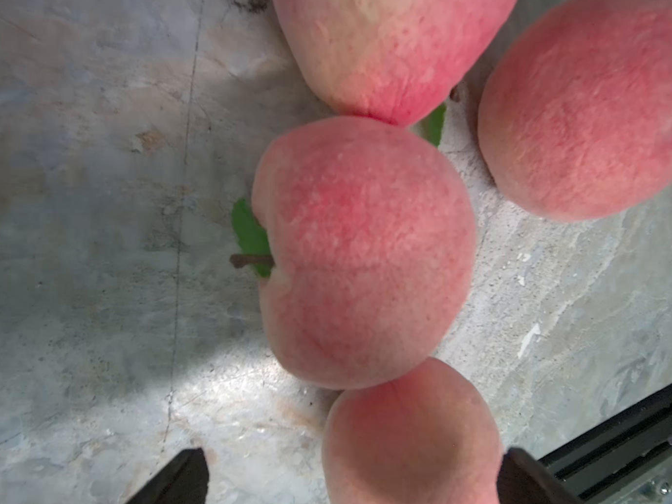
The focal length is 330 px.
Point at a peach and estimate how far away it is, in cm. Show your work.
Position in the image: (597, 105)
Opposite edges: (560, 5), (647, 199)
Size in the image = sqrt((647 - 560)^2 + (199 - 5)^2) = 213 px
Real size: about 7.2 cm
Depth = focal length * real size / size in the image = 330 * 7.2 / 213 = 11.2 cm
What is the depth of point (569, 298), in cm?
20.0
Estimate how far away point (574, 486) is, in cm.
23.1
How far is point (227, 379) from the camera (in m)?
0.143
